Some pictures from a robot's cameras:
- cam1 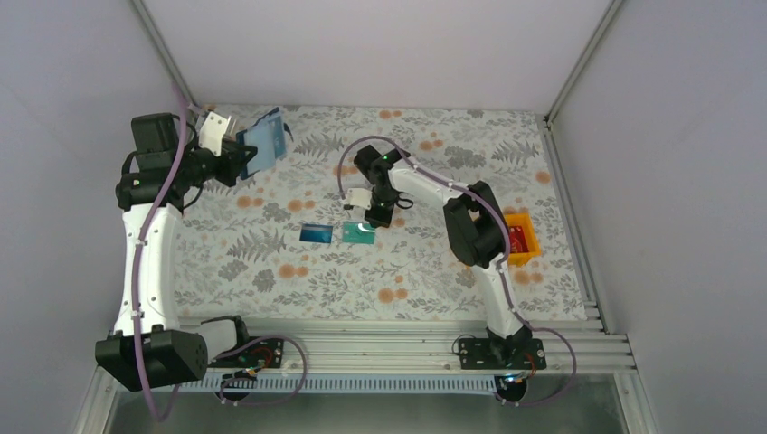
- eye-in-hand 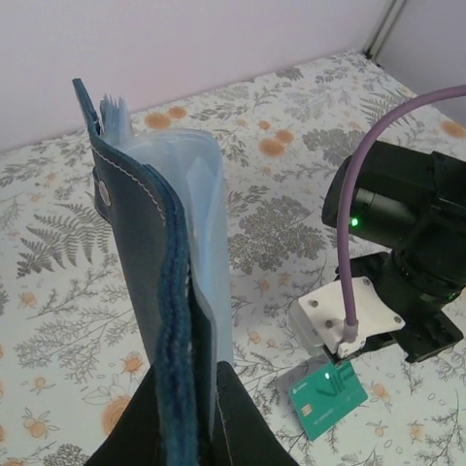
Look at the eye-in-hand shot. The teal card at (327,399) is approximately 2.1 in in width.
